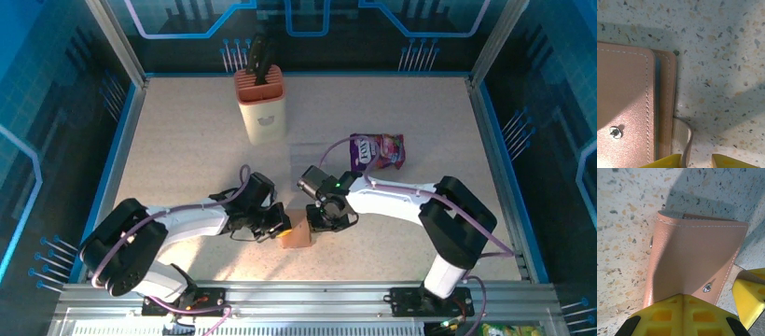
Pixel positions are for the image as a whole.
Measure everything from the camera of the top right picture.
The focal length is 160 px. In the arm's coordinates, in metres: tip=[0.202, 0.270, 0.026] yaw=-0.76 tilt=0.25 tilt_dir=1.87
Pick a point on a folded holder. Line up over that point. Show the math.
Folded holder: at (606, 91)
Going straight down, the gripper lands at: (702, 145)
Offset right in the picture ~ -0.053 m
Offset up in the picture ~ 0.040 m
Picture right, in the arm's axes = (cos(yaw), sin(yaw)) = (cos(-0.76), sin(-0.76)) = (0.725, -0.689)
Picture up, in the arm's axes = (-sin(yaw), cos(yaw)) = (0.689, 0.725)
Move = offset right * picture right + offset up * picture up = -0.053 * (0.725, -0.689) + 0.040 * (0.689, 0.725) = (-0.011, 0.066) m
Target = tip + move = (0.202, 0.270) + (-0.011, 0.066) = (0.191, 0.336) m
Length of the move = sqrt((-0.011)**2 + 0.066**2) = 0.067 m
Lined up to begin with (within 0.02 m)? 0.067 >= 0.02, so no
